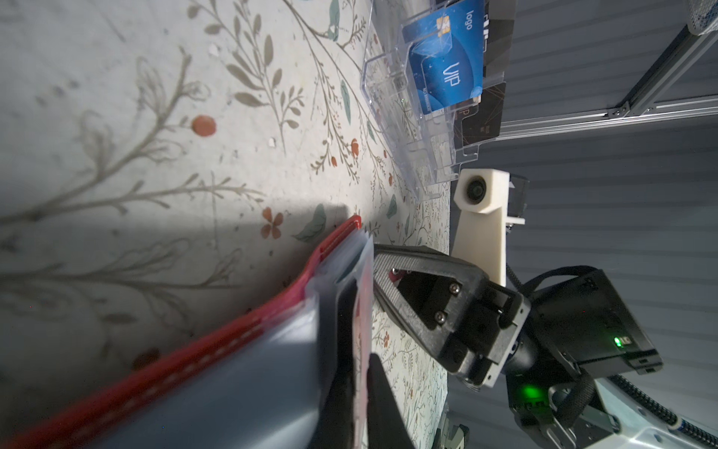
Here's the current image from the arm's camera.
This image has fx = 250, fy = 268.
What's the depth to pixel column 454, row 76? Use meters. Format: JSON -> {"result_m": 0.212}
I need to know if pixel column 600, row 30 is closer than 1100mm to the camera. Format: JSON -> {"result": true}
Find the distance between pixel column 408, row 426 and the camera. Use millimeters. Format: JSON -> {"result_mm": 309}
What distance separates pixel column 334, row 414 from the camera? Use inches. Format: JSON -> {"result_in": 2.6}
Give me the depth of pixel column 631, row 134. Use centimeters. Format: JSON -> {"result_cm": 65.9}
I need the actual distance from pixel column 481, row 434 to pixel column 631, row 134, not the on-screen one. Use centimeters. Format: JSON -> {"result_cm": 84.9}
